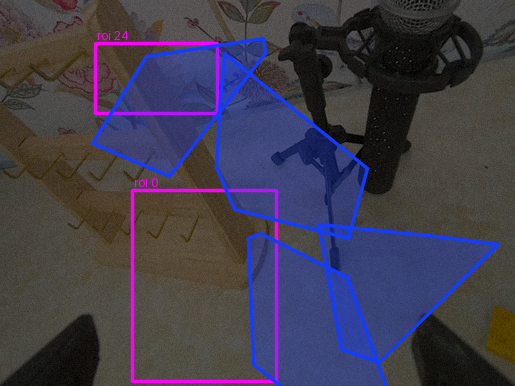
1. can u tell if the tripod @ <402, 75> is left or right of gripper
right
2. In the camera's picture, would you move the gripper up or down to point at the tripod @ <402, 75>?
up
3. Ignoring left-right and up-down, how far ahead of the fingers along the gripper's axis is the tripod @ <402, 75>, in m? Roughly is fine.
~0.16 m
